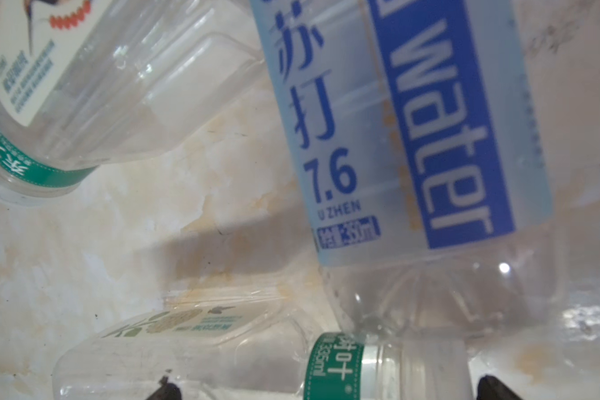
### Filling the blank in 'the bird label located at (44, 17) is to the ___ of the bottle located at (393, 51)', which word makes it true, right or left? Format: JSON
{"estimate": "left"}

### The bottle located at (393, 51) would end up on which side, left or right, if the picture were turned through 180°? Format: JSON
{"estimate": "left"}

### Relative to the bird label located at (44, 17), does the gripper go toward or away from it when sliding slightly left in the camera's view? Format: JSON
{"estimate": "toward"}

